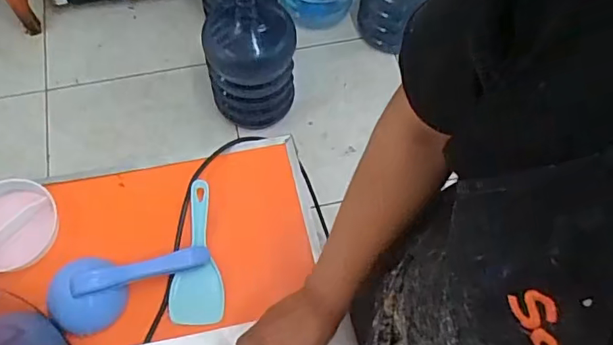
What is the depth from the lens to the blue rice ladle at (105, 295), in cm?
64.7
